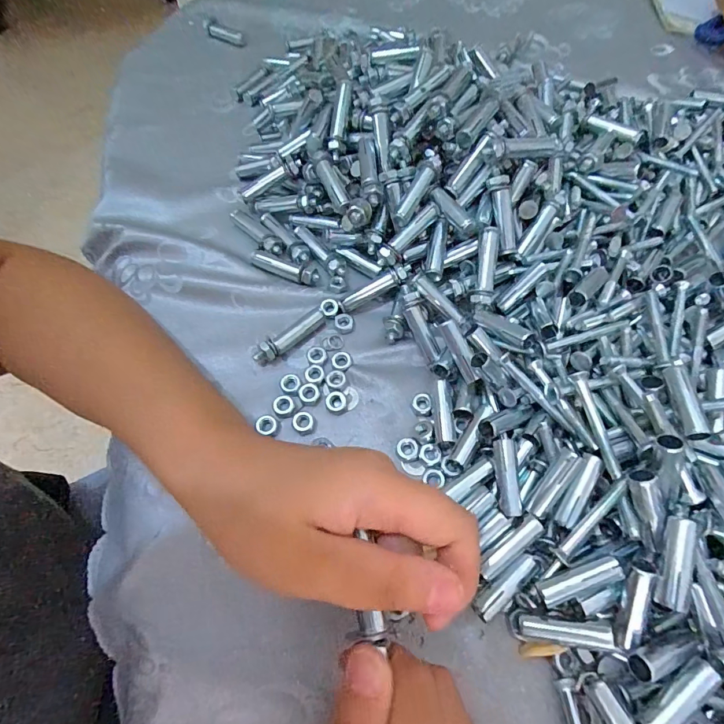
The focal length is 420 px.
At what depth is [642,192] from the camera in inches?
11.96

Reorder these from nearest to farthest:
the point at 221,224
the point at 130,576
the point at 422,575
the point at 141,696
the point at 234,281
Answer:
the point at 422,575 < the point at 141,696 < the point at 130,576 < the point at 234,281 < the point at 221,224

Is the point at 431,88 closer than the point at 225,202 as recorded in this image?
Yes

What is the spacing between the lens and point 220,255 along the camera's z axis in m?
0.31

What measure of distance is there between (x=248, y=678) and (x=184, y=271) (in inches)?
9.93

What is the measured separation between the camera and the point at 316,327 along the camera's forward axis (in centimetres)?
28.5

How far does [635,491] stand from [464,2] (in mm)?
616

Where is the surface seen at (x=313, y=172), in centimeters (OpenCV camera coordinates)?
(-3.6, -14.1, 30.8)

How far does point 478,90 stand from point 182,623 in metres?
0.38

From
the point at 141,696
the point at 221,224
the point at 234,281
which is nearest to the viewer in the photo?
the point at 141,696

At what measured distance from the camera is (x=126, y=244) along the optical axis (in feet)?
1.04

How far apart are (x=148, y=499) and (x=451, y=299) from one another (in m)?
0.23

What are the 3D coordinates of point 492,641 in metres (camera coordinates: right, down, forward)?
(0.065, 0.139, 0.207)

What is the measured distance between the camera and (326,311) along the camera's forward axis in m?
0.29

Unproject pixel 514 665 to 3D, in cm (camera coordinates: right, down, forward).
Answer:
(7.5, 14.8, 20.4)

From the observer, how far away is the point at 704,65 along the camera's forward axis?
0.44 meters

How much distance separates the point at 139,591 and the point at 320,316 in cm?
18.9

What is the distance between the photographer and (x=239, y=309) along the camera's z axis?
0.956ft

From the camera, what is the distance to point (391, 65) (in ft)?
1.03

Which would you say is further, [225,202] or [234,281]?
[225,202]

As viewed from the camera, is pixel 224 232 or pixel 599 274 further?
pixel 224 232

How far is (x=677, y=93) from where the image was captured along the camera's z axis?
1.369 feet

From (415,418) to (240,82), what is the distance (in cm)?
36.0
